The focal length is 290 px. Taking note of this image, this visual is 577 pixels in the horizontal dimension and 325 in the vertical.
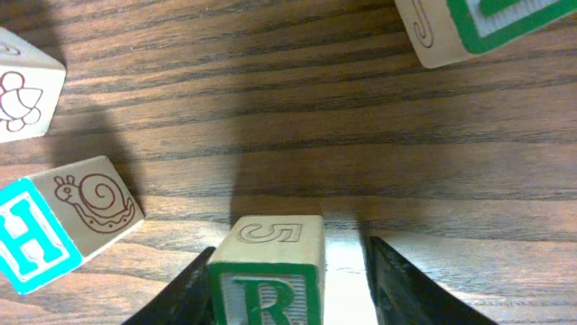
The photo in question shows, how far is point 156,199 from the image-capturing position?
0.11m

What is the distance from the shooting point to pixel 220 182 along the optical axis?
10.5 centimetres

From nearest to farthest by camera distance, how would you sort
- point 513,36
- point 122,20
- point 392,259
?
point 513,36, point 392,259, point 122,20

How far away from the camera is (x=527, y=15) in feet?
0.18

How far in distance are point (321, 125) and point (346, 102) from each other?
0.01m

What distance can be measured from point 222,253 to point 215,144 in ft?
0.13

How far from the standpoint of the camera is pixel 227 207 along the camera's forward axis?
0.351 ft

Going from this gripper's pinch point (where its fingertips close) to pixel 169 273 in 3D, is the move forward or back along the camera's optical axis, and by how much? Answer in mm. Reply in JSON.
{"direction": "forward", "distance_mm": 23}

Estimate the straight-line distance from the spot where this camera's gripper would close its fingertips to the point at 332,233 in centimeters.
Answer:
2.1

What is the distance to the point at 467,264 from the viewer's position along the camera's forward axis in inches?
3.83

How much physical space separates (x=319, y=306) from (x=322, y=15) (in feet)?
0.27

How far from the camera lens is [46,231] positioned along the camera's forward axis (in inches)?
3.33

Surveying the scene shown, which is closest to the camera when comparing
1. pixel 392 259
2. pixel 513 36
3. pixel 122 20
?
pixel 513 36

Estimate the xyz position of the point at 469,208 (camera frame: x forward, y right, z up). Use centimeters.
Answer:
(9.3, 5.9, -1.5)

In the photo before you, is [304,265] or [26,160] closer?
[304,265]

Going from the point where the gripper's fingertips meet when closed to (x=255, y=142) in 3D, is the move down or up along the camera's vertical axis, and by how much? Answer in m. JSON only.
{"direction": "up", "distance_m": 0.041}

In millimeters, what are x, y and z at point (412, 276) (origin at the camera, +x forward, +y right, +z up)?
(68, 30, -27)

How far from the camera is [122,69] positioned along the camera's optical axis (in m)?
0.10

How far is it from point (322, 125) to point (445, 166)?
0.04 meters

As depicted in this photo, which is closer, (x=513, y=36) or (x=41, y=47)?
(x=513, y=36)

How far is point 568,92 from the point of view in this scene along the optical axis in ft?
0.27

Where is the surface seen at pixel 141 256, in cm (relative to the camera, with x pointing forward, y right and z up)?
(11.8, -5.8, -3.9)

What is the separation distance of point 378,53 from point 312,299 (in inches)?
2.85

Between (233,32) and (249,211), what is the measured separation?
0.06m

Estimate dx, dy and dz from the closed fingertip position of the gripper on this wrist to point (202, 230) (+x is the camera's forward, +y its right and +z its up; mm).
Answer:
(16, -31, 9)

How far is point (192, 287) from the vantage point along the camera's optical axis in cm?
7.3
